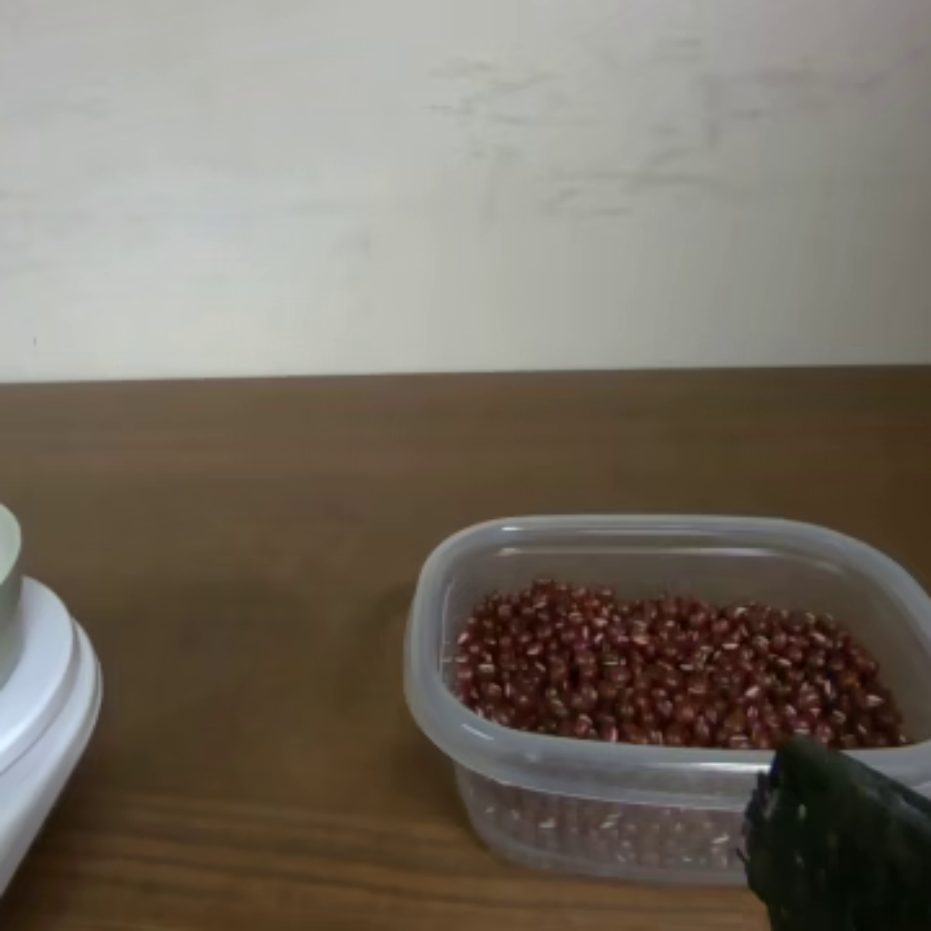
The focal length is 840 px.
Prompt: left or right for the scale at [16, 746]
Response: Left

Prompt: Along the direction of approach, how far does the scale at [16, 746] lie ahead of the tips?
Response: 5.8 inches

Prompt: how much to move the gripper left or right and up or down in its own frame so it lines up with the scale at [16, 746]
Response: Left by 4.7 inches, down by 5.4 inches

